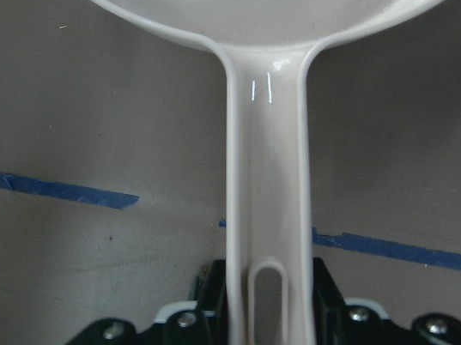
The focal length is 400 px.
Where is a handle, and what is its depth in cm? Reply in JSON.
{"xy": [269, 231], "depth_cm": 16.1}
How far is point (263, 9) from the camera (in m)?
0.227
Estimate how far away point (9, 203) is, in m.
0.246
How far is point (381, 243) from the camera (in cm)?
24.3
